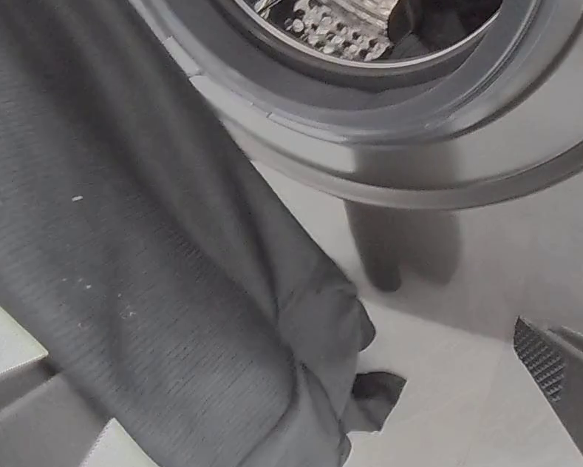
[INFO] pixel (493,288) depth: 32.9 cm
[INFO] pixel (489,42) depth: 15.5 cm
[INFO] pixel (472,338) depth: 43.6 cm
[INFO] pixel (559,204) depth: 20.8 cm
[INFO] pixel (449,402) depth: 40.8 cm
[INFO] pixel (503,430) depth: 36.4 cm
